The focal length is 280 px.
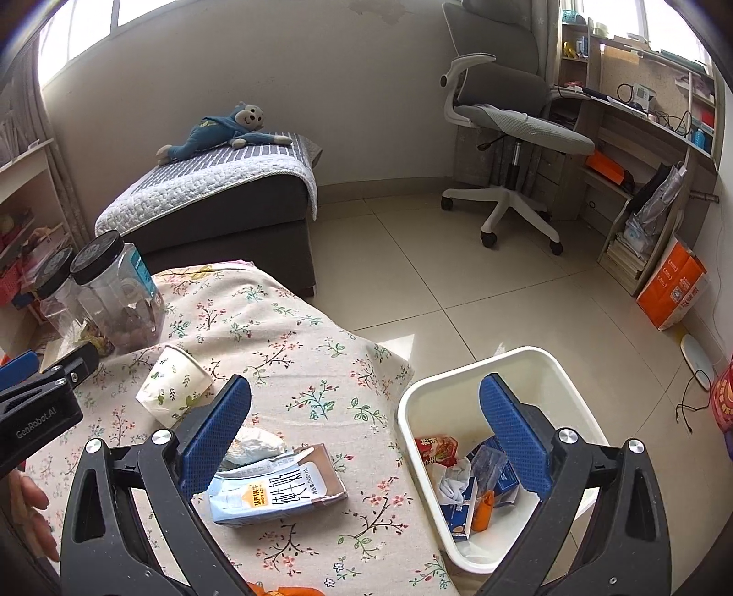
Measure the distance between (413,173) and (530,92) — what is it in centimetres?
70.5

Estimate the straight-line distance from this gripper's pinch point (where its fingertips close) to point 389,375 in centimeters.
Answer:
29.4

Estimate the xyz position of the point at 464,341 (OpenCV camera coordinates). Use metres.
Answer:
(0.238, 0.102, 0.659)

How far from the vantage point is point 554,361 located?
0.968 ft

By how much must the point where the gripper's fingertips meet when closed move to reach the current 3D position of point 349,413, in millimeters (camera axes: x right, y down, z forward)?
(-18, 77, 135)

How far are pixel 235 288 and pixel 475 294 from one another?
64.0 centimetres

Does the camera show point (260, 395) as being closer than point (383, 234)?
Yes

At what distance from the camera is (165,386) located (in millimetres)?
225

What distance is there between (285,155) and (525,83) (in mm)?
1052

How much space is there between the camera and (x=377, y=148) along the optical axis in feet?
3.663

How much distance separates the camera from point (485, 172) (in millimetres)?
1186

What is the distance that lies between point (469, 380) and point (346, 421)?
14.9 centimetres

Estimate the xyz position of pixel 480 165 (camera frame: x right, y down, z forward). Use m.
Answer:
(0.542, -0.638, 1.161)

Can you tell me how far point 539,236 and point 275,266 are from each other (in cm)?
106.5

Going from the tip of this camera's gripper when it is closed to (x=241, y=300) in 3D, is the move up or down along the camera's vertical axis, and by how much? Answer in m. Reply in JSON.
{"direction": "up", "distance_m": 0.034}

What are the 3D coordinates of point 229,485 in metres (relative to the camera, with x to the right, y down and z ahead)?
(-0.118, 0.159, 0.182)

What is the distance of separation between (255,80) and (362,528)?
125.3 cm

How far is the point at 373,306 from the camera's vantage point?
0.745 metres

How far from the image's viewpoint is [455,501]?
309 millimetres

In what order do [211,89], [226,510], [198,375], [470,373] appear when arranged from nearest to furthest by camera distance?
1. [226,510]
2. [198,375]
3. [470,373]
4. [211,89]

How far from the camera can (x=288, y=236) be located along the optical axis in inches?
23.94

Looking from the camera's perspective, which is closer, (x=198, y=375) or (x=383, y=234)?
(x=198, y=375)

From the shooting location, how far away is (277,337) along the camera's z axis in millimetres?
340

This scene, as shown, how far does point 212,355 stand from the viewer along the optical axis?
12.28 inches

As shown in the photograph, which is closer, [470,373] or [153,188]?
[470,373]

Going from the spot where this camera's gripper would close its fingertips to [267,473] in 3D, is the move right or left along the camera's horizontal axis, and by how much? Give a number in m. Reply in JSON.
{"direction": "left", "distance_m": 0.086}

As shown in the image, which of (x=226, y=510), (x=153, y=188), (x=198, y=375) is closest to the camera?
(x=226, y=510)
